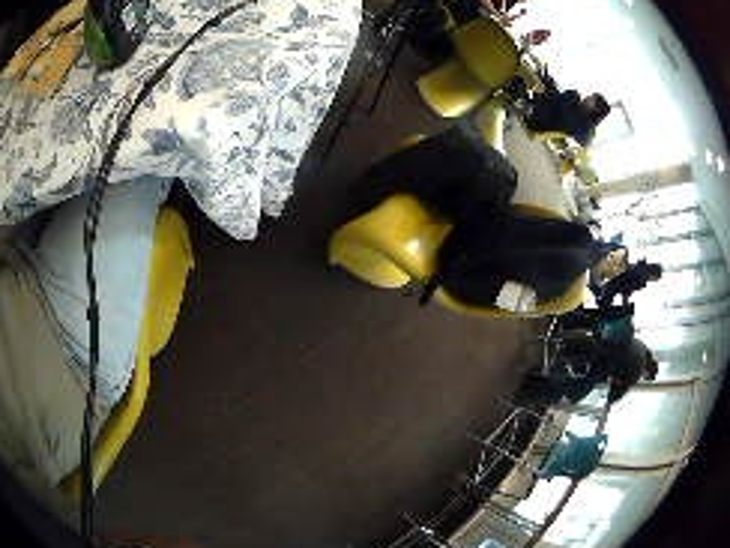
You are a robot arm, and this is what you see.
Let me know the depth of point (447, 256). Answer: 70.8 cm
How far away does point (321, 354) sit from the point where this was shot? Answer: 103.8 cm
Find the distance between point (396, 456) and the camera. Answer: 122.7 cm
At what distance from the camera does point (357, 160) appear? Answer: 117.6 cm
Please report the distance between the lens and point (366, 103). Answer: 123.5 cm
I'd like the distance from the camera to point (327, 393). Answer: 104.3 cm
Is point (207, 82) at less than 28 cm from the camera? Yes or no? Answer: Yes
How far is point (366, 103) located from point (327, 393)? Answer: 167.7 cm
